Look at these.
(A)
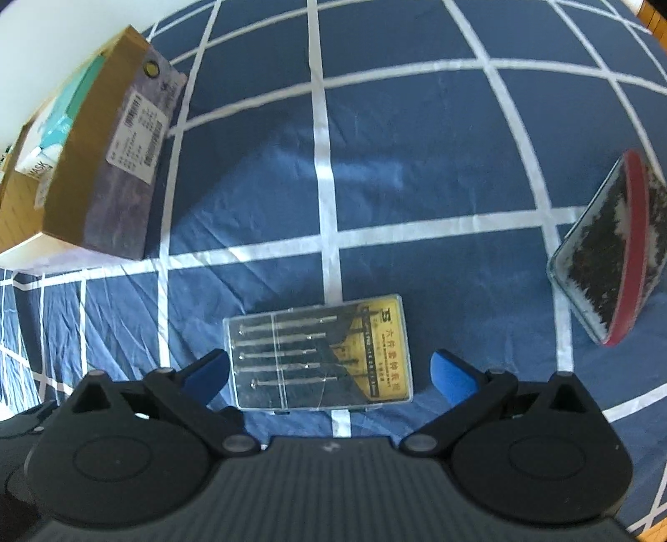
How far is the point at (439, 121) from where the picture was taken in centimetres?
20.7
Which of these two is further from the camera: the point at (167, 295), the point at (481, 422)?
point at (167, 295)
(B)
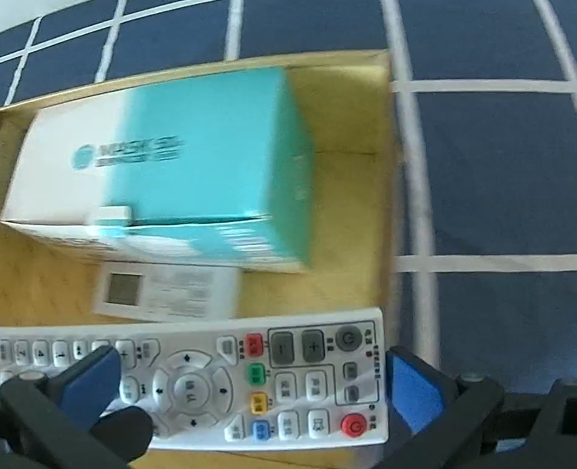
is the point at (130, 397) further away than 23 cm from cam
no
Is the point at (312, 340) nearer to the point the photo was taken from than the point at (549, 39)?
yes
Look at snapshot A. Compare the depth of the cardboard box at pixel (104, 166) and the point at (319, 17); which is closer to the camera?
cardboard box at pixel (104, 166)
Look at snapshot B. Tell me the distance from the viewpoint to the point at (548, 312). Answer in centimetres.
28.2
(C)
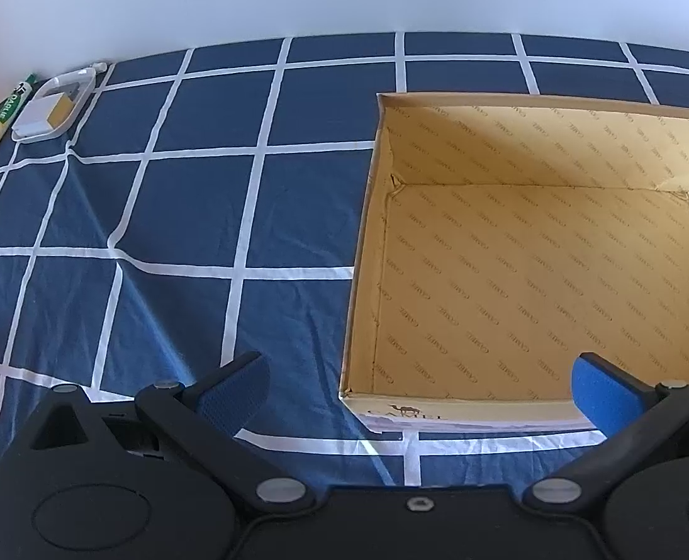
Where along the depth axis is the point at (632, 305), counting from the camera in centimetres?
35.0
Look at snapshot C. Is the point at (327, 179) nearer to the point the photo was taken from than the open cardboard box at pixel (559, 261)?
no
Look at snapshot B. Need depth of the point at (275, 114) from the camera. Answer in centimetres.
25.0
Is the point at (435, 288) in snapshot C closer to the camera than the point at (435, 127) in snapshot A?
no
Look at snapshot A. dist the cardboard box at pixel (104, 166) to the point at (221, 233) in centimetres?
13.5
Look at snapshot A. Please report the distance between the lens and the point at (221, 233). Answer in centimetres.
24.2
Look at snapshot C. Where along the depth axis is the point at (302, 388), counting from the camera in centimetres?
37.9
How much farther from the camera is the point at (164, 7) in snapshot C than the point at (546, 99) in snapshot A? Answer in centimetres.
38.2
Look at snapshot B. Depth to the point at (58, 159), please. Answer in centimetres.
28.8
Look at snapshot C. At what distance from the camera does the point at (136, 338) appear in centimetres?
42.4
